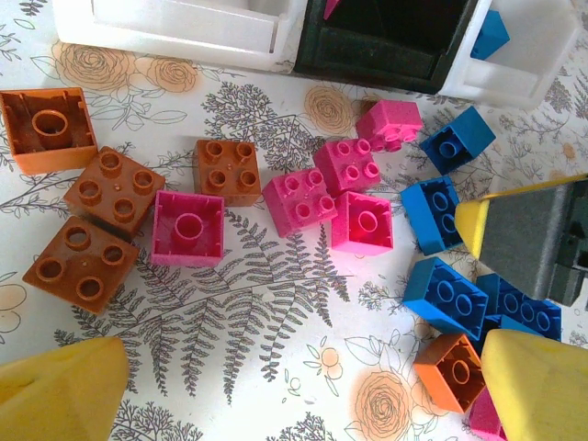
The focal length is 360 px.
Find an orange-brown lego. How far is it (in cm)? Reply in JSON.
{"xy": [113, 193], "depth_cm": 16.2}
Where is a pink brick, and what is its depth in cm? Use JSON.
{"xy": [188, 225], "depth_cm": 17.1}
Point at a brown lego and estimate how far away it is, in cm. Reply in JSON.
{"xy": [50, 133], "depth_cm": 16.4}
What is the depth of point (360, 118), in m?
0.254
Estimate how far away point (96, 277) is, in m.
0.148
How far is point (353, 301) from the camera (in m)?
0.216
